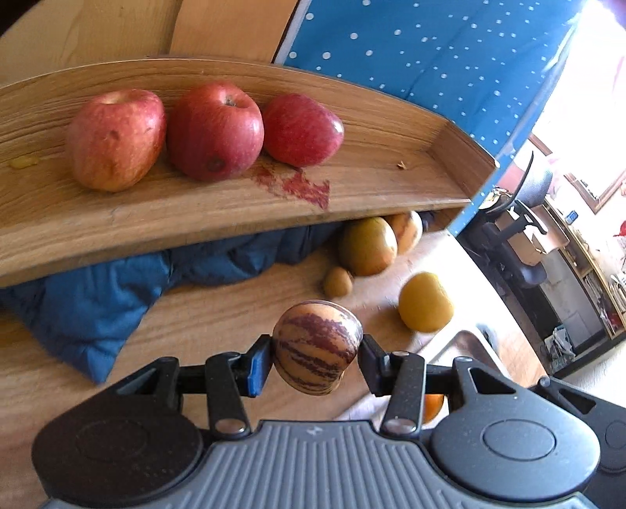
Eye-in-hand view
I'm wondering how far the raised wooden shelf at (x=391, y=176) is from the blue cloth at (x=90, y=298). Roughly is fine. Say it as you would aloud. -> thirty centimetres
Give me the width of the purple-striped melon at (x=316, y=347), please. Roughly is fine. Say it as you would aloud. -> four centimetres
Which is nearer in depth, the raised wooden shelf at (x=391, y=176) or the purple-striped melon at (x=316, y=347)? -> the purple-striped melon
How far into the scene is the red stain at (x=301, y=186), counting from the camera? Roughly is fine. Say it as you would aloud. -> twenty-two centimetres
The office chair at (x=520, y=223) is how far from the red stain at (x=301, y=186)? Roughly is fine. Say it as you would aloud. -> one hundred forty-three centimetres
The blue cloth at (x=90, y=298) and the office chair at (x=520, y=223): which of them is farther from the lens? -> the office chair
